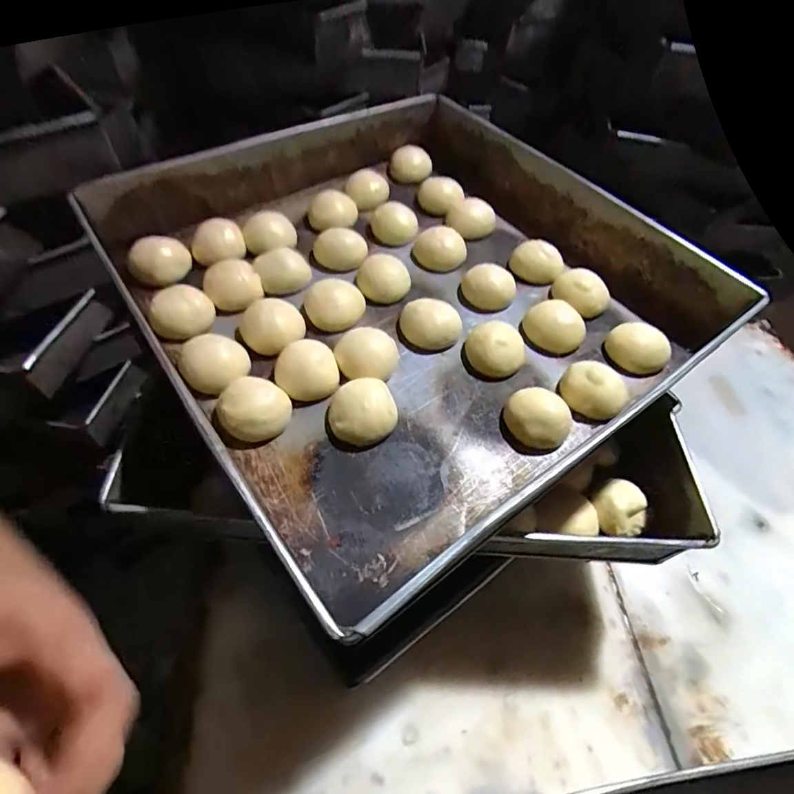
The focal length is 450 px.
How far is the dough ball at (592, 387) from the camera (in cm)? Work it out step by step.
Edge pixels: (557, 391), (628, 391)
Actual size ~ 5.5 cm
Size in pixels = 628 - 557 = 71 px
Distance from the camera = focal length * actual size / size in pixels = 450 * 5.5 / 71 = 34.9 cm
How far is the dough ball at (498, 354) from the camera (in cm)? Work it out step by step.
Edge pixels: (463, 349), (526, 349)
Actual size ~ 5.1 cm
Size in pixels = 526 - 463 = 63 px
Distance from the camera = focal length * actual size / size in pixels = 450 * 5.1 / 63 = 36.4 cm
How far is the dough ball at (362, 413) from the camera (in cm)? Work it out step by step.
Edge pixels: (327, 413), (398, 413)
Actual size ~ 5.1 cm
Size in pixels = 398 - 327 = 71 px
Distance from the camera = focal length * actual size / size in pixels = 450 * 5.1 / 71 = 32.3 cm
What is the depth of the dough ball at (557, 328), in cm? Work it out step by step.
Edge pixels: (521, 328), (586, 328)
Actual size ~ 5.5 cm
Size in pixels = 586 - 521 = 65 px
Distance from the camera = focal length * actual size / size in pixels = 450 * 5.5 / 65 = 38.1 cm
